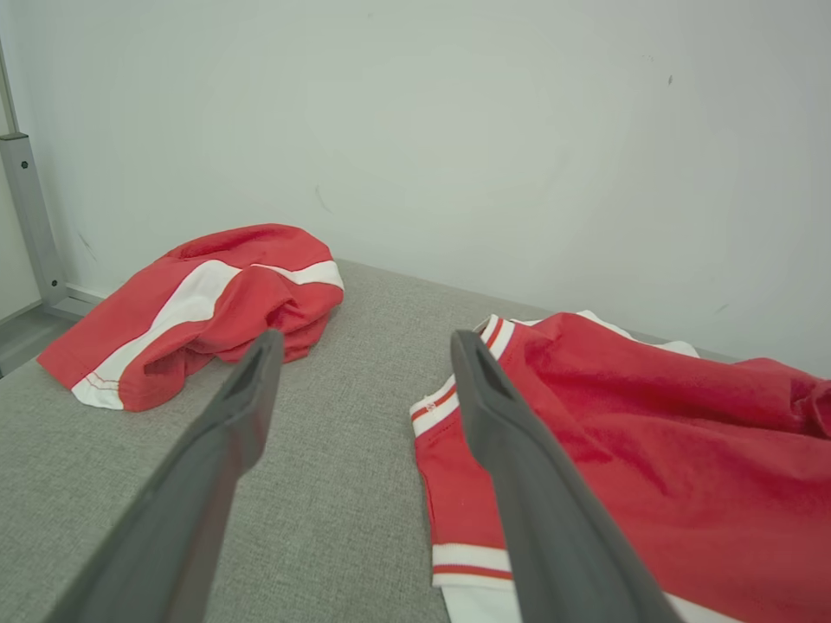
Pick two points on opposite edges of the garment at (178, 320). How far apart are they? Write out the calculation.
Physical span ~ 21.6 cm
Endpoints: (43, 366), (337, 268)
Span in pixels = sqrt((337 - 43)**2 + (366 - 268)**2) = 310 px
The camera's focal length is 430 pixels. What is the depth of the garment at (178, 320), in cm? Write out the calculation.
Distance from the camera = focal length * physical span / span in pixels = 430 * 21.6 / 310 = 30.0 cm
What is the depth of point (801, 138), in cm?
44.1
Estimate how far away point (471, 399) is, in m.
0.09
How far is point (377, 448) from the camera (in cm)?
23.5
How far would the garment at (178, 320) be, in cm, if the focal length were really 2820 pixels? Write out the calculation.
Distance from the camera = focal length * physical span / span in pixels = 2820 * 21.6 / 310 = 196.5 cm
